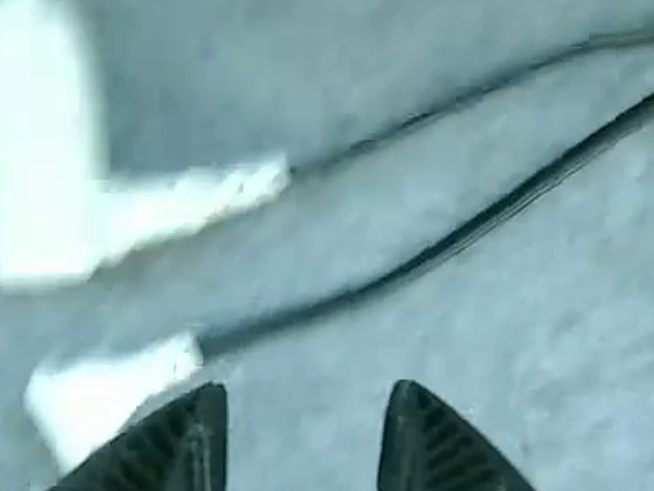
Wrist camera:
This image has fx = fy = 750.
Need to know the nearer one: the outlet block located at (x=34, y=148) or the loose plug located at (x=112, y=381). the outlet block
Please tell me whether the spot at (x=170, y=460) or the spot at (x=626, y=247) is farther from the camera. the spot at (x=626, y=247)
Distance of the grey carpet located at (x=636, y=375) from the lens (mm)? 188mm
